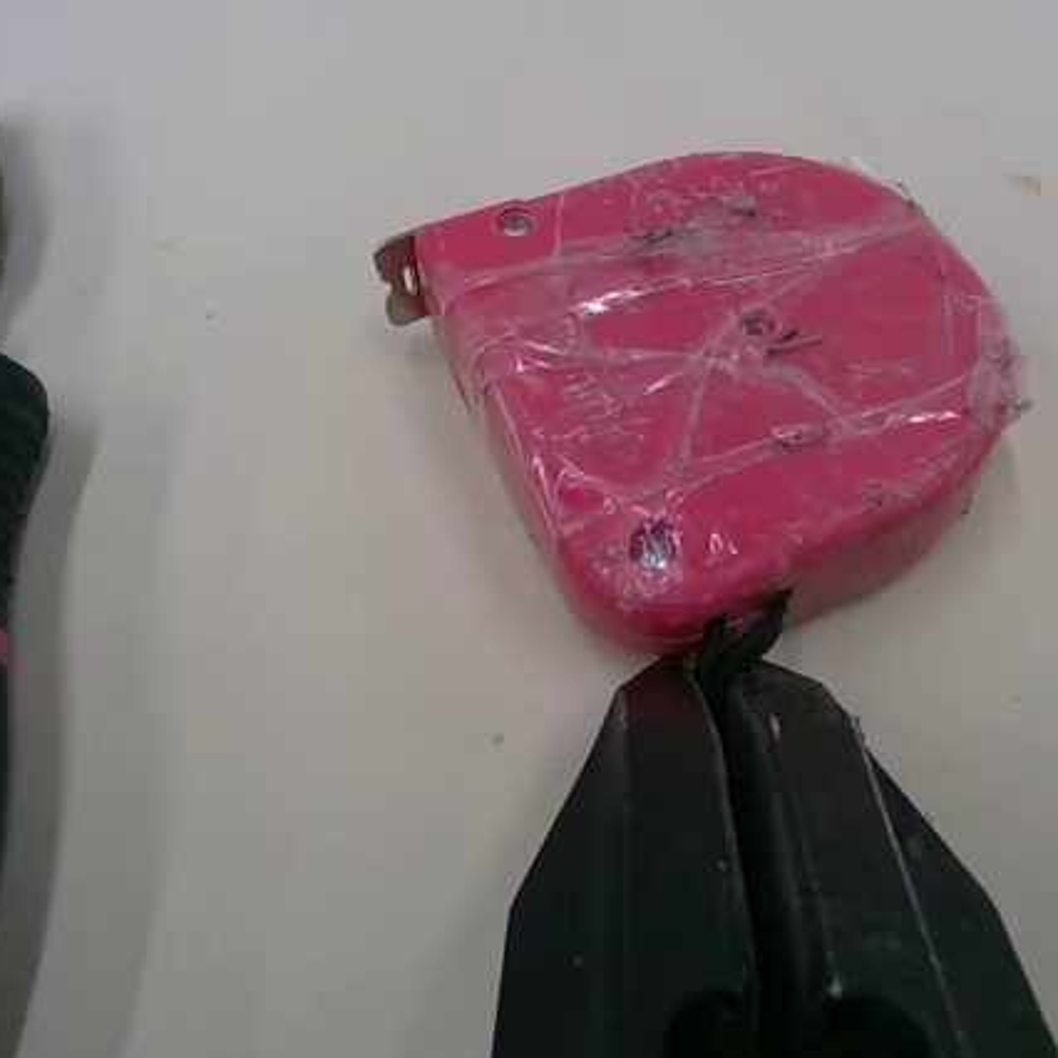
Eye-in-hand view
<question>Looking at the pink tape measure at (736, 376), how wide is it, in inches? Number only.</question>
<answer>2.2</answer>
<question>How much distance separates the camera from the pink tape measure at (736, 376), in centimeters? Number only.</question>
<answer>9.8</answer>
